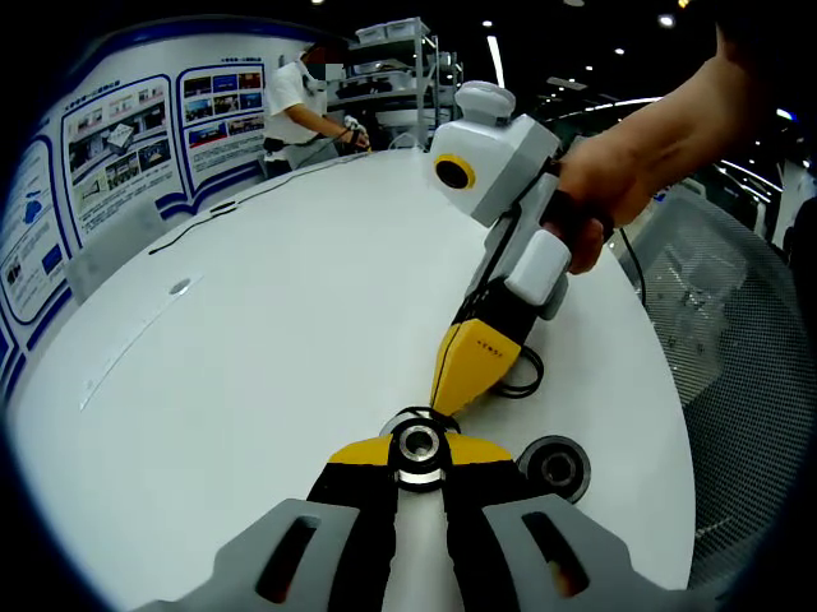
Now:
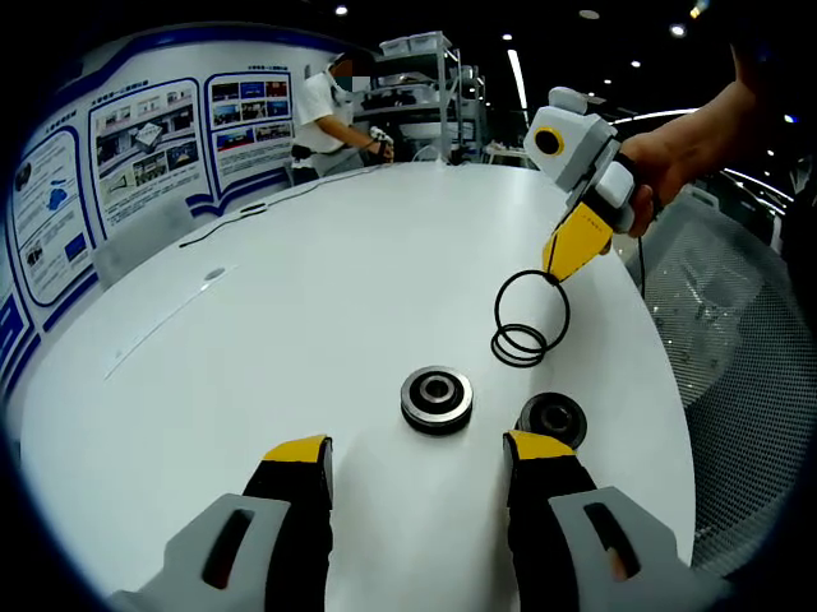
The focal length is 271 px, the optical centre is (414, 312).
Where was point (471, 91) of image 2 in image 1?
[449, 77]
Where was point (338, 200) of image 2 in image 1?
[310, 195]
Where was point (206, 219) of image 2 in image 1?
[179, 220]
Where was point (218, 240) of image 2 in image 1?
[188, 244]
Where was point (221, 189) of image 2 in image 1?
[194, 186]
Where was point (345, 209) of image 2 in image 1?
[317, 205]
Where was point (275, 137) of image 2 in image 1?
[248, 130]
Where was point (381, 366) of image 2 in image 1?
[357, 404]
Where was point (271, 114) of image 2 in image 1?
[244, 106]
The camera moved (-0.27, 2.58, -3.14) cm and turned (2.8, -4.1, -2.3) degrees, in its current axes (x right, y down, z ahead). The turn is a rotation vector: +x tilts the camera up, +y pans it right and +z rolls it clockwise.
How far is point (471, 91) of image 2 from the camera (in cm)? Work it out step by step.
In image 1: (449, 77)
Lens distortion: too large to triangulate
Depth ≈ 247.0 cm
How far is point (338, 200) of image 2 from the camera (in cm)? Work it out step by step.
In image 1: (310, 195)
Lens distortion: too large to triangulate
Depth ≈ 66.6 cm
